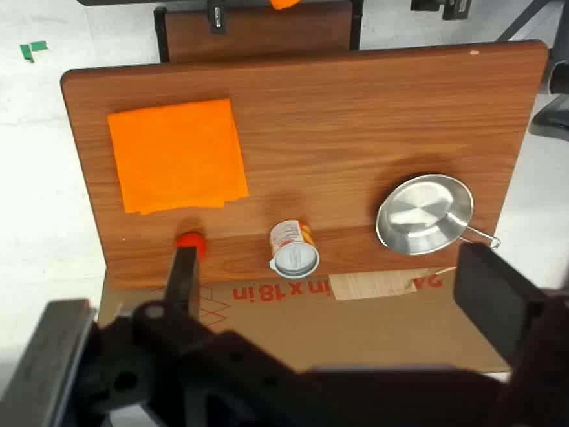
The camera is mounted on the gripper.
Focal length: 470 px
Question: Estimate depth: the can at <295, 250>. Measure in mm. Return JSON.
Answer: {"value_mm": 634}

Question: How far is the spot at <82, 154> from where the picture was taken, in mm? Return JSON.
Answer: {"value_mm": 601}

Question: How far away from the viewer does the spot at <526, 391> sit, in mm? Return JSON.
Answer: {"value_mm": 83}

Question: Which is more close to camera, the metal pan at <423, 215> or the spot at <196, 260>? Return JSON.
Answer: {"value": "spot at <196, 260>"}

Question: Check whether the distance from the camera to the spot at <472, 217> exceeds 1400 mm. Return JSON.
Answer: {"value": false}

